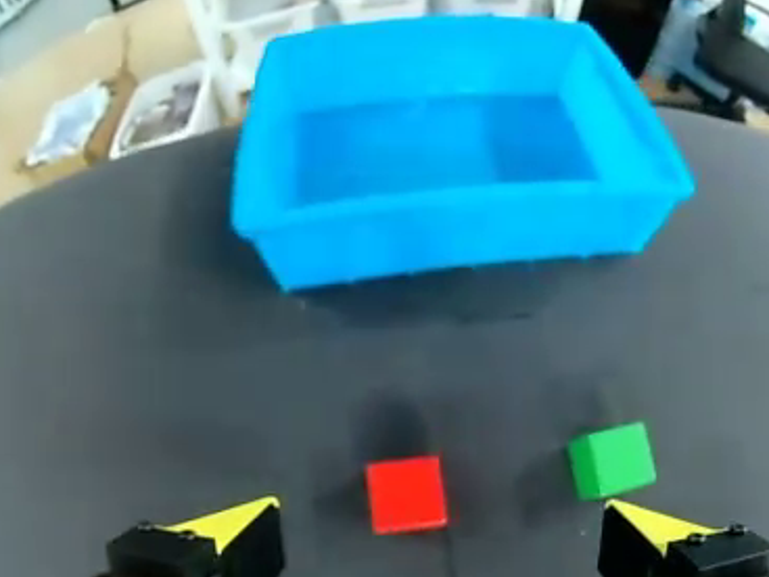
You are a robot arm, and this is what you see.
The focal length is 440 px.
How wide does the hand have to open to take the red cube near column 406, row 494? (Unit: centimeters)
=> 3.3 cm
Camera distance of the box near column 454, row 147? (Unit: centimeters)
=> 28.0 cm
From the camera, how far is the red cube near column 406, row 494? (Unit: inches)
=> 7.0 in
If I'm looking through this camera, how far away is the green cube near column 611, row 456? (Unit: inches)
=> 7.3 in
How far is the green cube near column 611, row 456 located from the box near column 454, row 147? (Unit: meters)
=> 0.219 m
